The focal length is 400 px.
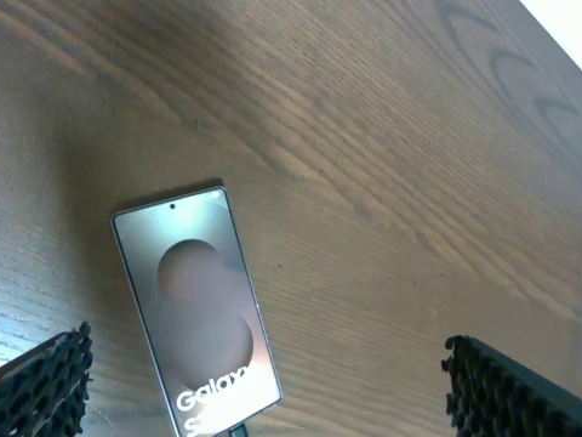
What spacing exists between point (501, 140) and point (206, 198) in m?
0.37

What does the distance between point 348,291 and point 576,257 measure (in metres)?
0.40

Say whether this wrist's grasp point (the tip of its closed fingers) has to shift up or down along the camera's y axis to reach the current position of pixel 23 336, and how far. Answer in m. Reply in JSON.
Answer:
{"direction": "down", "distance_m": 0.033}

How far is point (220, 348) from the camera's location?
0.27m

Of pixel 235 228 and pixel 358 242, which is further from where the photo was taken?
pixel 358 242

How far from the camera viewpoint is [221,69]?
0.29m

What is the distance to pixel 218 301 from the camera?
0.878 feet

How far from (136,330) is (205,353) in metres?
0.05

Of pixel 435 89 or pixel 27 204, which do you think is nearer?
pixel 27 204

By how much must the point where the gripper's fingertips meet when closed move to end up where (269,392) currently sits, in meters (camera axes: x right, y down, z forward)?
(-0.012, 0.092, 0.189)

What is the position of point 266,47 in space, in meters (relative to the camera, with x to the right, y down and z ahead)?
(-0.020, -0.133, 0.307)

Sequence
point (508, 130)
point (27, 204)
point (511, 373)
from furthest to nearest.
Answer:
point (508, 130) → point (27, 204) → point (511, 373)

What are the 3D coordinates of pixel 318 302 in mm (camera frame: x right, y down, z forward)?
(22, 69, 322)

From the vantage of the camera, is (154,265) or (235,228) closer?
(154,265)

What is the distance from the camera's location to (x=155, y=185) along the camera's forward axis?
258mm

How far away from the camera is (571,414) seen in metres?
0.07

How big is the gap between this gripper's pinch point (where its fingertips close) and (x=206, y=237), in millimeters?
179

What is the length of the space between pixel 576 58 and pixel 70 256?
26.94 inches

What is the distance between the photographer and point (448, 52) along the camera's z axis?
0.42m

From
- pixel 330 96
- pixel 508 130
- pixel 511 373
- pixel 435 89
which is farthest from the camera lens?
pixel 508 130

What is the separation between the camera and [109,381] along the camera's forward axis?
23.8 cm

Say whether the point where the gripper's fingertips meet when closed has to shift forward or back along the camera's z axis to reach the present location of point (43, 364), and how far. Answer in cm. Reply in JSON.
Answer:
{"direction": "back", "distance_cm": 1.7}

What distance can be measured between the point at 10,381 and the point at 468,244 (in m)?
0.43

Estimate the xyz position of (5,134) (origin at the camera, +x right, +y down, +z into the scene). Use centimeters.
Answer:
(-16.1, -4.8, 21.5)

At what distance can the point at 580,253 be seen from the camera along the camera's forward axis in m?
0.55

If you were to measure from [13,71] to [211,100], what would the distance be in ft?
0.39

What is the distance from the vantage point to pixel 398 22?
1.265 feet
